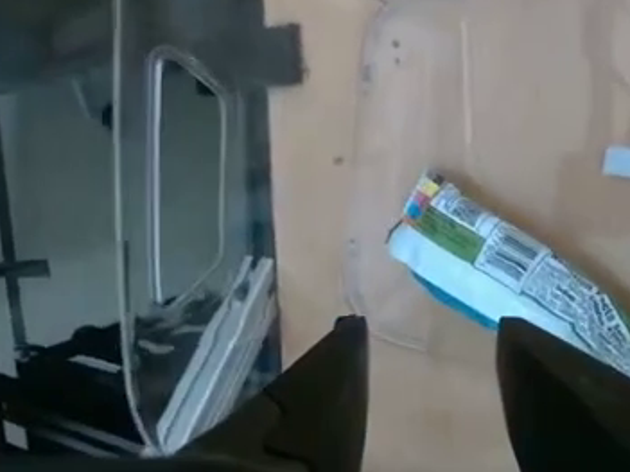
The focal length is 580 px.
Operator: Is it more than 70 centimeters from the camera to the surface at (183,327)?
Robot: no
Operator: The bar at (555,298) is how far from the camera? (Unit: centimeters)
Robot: 19.4 centimeters
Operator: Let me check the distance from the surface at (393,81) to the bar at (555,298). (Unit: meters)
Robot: 0.106 meters
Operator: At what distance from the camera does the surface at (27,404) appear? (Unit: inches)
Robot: 16.0 inches
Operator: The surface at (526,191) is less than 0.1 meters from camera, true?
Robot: no
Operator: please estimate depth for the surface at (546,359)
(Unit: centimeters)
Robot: 8.1 centimeters
